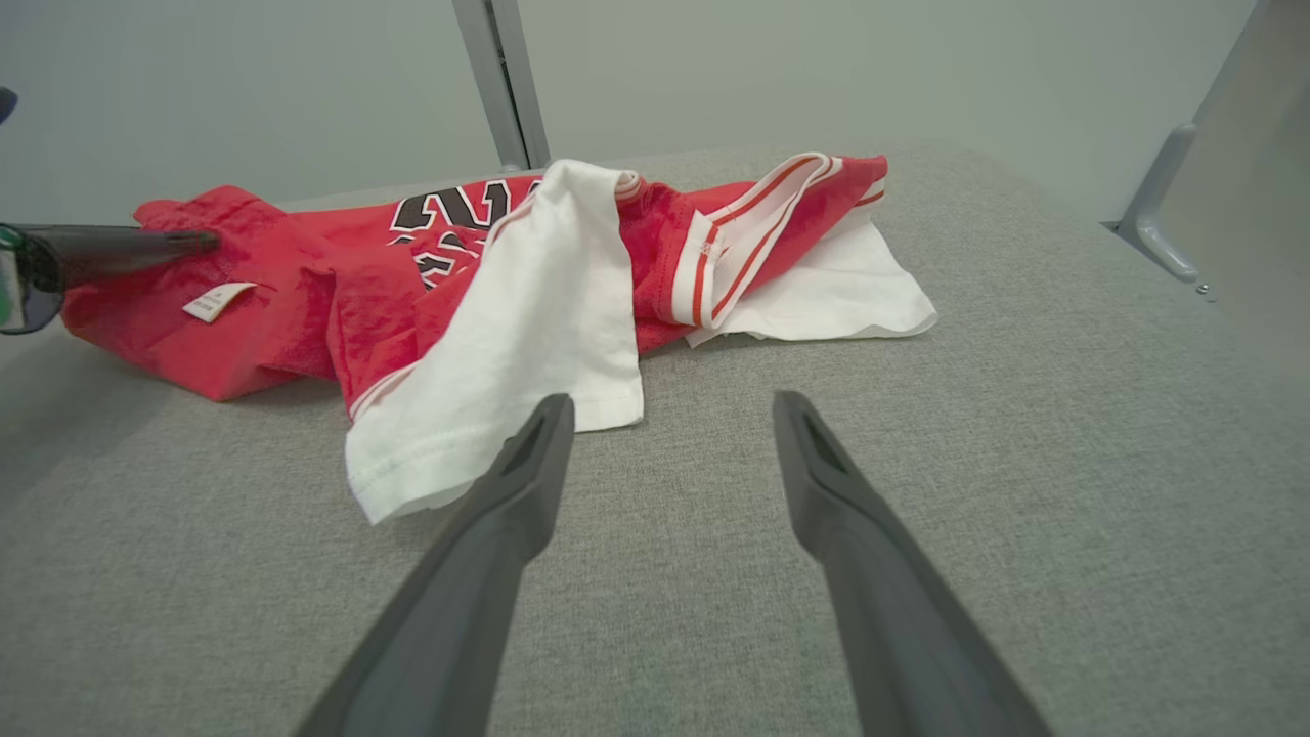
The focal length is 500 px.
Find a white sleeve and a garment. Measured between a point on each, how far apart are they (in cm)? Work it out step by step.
White sleeve: at (538, 339), depth ≈ 18.5 cm
Garment: at (471, 298), depth ≈ 18.0 cm
Difference in the image plane ≈ 2.7 cm
Depth difference = 18.5 − 18.0 = 0.5 cm
Total distance = √(difference in the image plane² + depth difference²) = √(2.7² + 0.5²) = 2.7 cm
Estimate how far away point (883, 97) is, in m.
0.70
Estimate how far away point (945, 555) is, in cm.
16.7
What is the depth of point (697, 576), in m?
0.17
